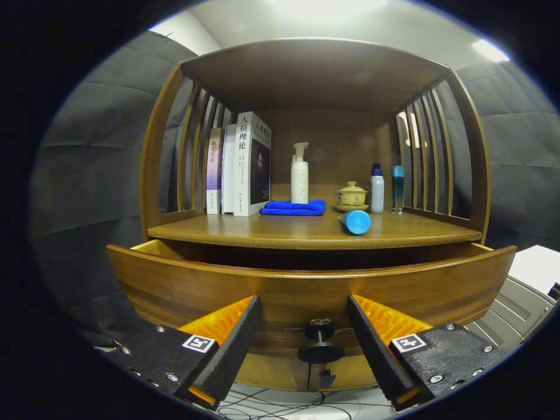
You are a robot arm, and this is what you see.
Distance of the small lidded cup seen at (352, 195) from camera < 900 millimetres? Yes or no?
yes

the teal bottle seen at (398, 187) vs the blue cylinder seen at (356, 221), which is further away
teal bottle

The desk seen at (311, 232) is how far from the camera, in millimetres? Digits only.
241

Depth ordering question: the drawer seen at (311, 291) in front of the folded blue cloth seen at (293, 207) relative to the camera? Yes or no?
yes

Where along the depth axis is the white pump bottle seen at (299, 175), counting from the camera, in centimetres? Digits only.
43.7

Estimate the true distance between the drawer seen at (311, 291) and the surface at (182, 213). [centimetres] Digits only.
31.0

